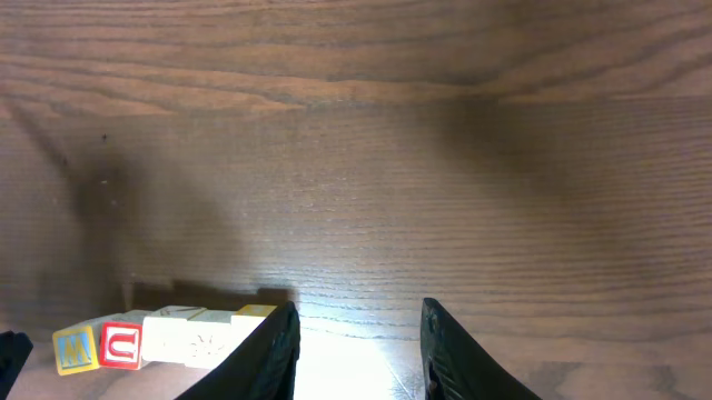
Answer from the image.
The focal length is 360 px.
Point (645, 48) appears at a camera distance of 24.8 cm.
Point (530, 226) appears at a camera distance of 25.0 cm.
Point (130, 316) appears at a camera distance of 25.8 cm.
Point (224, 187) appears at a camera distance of 27.1 cm.
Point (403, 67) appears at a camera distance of 26.3 cm.
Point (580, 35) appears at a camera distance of 25.2 cm.
